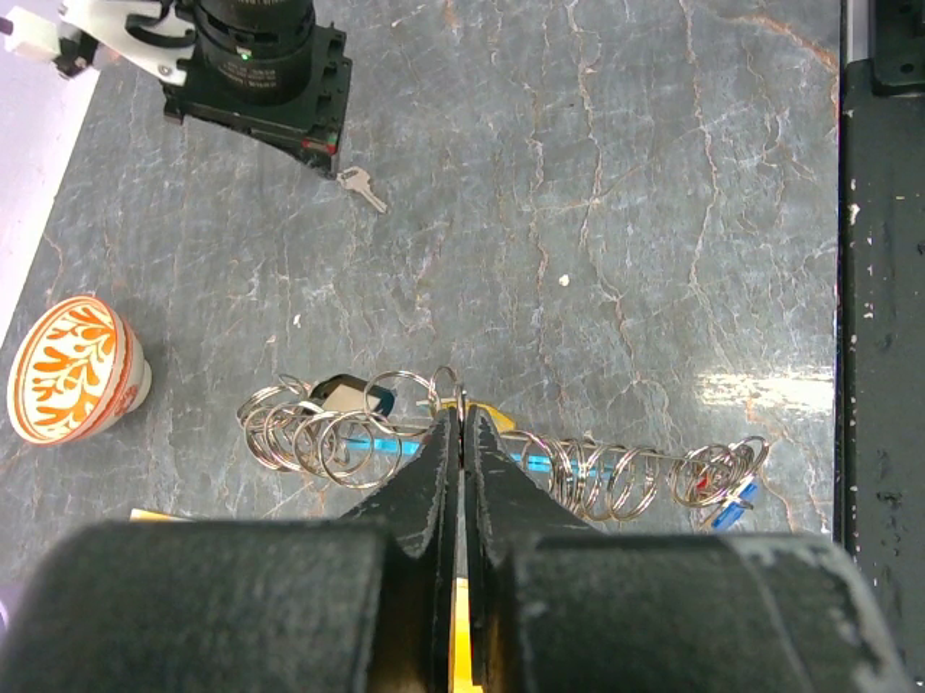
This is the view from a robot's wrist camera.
How far is the key at (354, 179) located from the bowl at (81, 371)?
roughly 27.8 cm

What's the actual width across the bowl?
roughly 11.5 cm

Range to the key at (354, 179)?
roughly 44.3 cm

